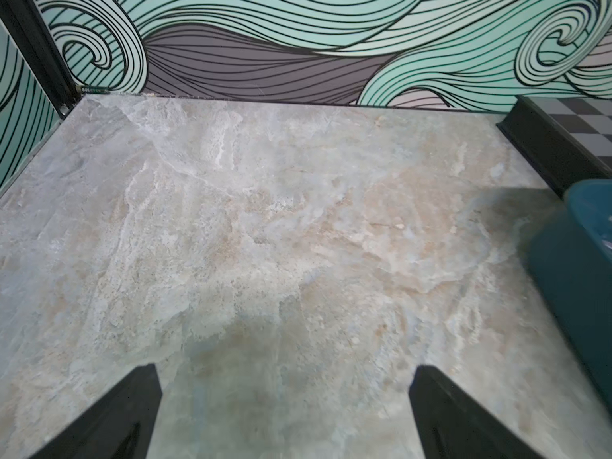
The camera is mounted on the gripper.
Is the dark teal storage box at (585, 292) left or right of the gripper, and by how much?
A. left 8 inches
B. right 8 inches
B.
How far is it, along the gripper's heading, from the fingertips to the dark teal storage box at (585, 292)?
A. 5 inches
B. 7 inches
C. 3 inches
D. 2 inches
C.
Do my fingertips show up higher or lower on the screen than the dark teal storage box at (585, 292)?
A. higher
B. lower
B.
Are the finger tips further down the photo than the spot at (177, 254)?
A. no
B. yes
B.
